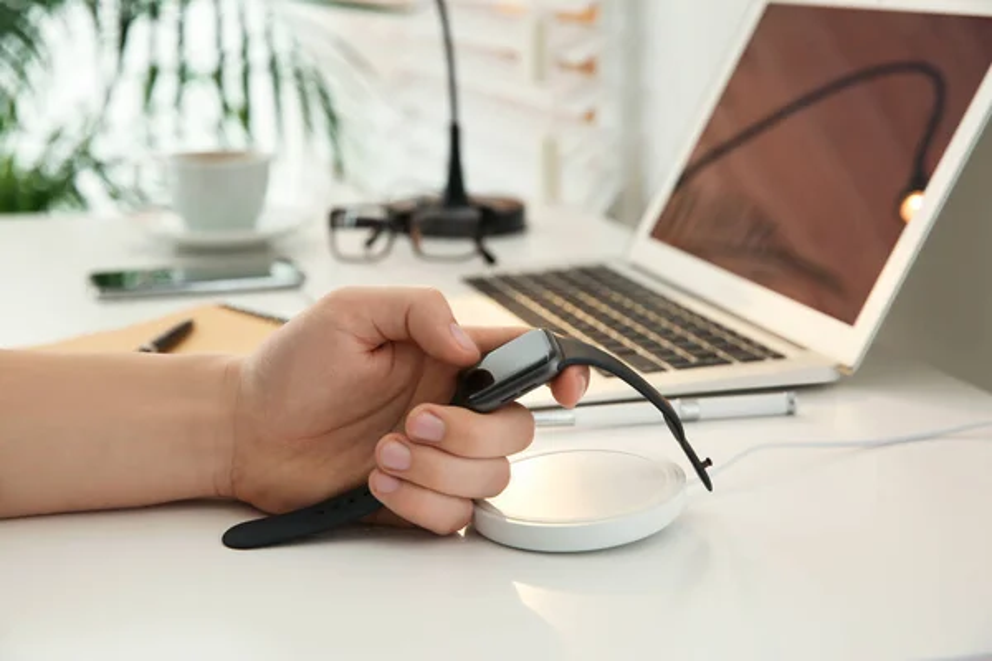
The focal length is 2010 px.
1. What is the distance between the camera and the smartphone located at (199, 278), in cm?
137.1
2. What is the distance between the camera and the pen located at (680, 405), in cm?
104.2
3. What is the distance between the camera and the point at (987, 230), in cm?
118.4
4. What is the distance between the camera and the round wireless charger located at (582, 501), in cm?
90.7
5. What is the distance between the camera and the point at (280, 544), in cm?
90.5
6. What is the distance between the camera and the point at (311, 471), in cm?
94.2
